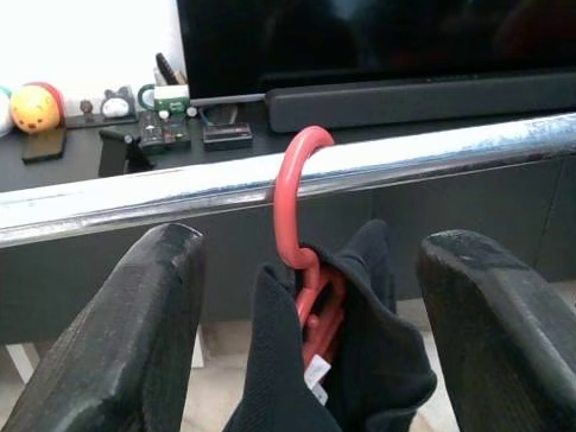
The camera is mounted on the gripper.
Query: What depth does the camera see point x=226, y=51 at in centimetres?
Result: 96.4
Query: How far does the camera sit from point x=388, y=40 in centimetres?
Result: 99.1
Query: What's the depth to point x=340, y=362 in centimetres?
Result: 23.2
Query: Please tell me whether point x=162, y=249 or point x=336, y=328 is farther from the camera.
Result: point x=336, y=328
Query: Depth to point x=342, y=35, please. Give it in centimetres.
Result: 97.3
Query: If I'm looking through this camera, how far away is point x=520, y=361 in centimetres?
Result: 6.3
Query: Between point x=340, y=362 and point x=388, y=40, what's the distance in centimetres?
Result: 89.2
